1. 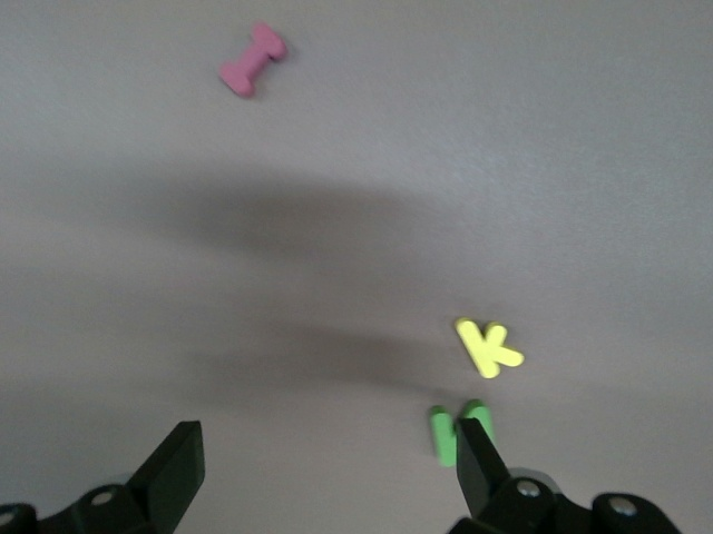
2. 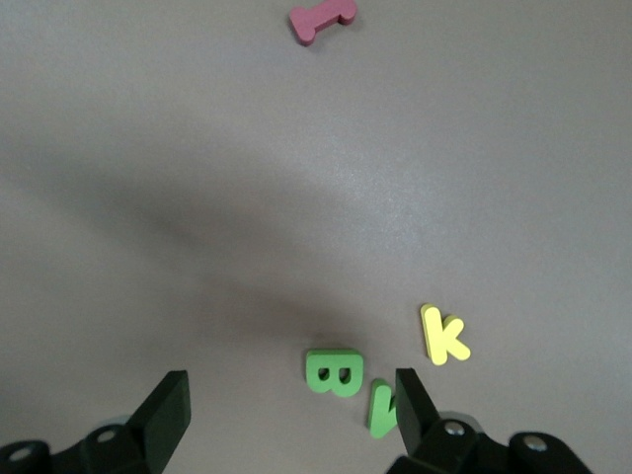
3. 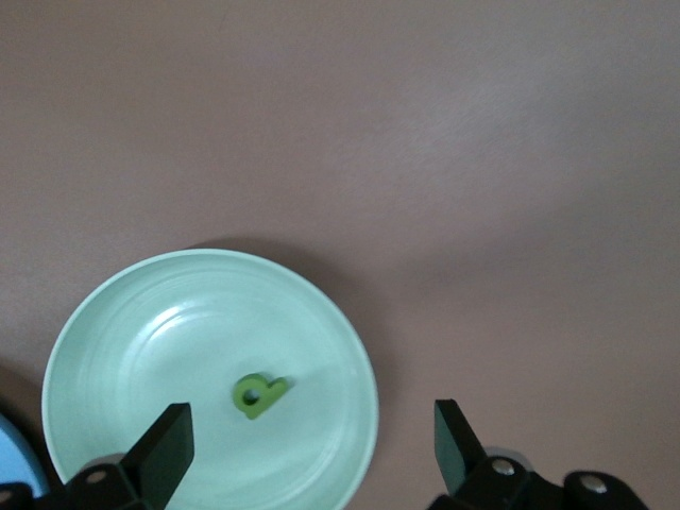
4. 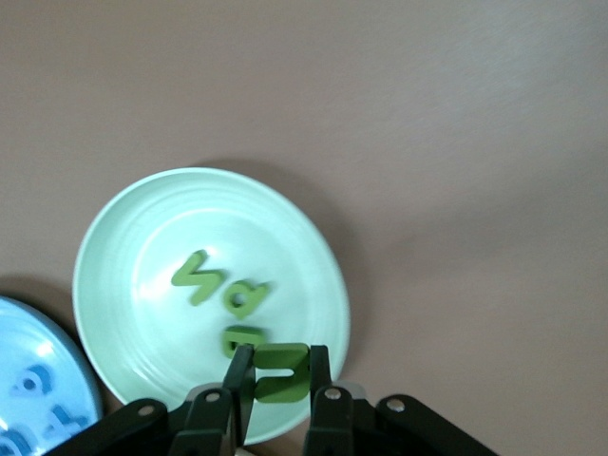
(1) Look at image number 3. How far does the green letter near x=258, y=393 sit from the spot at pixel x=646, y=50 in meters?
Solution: 0.33 m
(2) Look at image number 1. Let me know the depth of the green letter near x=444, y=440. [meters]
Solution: 0.23 m
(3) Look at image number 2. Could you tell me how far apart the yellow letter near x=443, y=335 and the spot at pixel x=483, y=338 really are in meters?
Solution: 0.03 m
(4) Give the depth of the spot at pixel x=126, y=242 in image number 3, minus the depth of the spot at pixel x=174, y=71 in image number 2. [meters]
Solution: 0.07 m
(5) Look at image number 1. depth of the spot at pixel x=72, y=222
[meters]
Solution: 0.22 m
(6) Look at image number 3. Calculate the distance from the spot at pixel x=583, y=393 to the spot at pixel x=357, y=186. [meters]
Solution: 0.21 m
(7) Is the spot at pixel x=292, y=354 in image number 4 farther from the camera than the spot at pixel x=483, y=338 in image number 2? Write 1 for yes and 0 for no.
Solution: 0
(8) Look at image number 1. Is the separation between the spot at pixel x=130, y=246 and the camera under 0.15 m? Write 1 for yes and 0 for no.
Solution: 0
